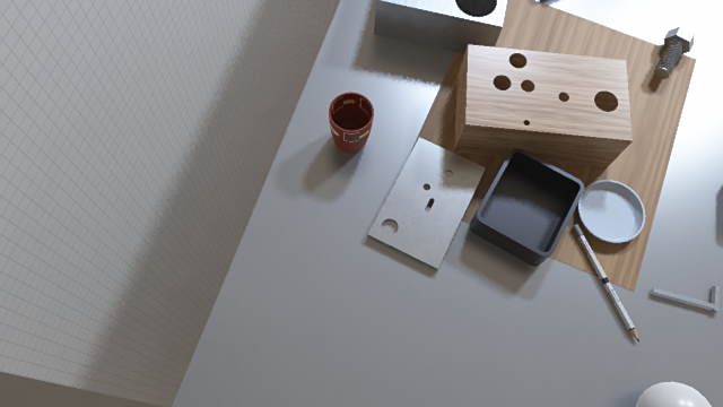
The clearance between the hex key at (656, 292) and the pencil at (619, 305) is 0.038 m.
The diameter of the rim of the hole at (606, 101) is 0.027 m.
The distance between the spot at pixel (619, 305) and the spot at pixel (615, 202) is 0.123 m.
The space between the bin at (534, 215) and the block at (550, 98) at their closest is 0.008 m.
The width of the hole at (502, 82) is 0.021 m.
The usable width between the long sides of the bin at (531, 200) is 0.082 m.
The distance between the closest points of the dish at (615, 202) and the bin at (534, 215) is 0.004 m.
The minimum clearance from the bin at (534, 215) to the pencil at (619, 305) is 0.011 m.
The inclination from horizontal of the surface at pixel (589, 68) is 0°.
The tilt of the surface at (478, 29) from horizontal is 90°.
